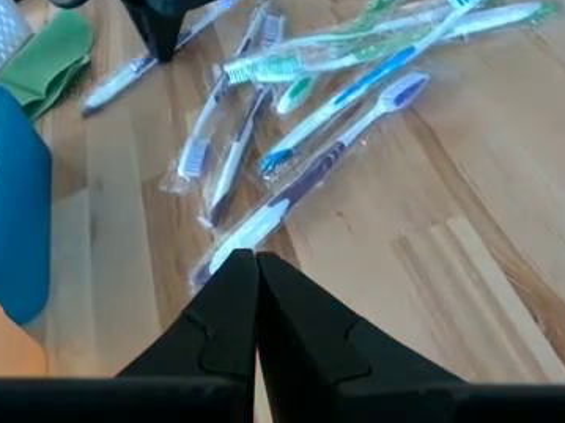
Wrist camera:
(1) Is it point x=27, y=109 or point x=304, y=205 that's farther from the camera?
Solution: point x=27, y=109
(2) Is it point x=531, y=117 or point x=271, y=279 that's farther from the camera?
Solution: point x=531, y=117
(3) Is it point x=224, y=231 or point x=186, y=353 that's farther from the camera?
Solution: point x=224, y=231
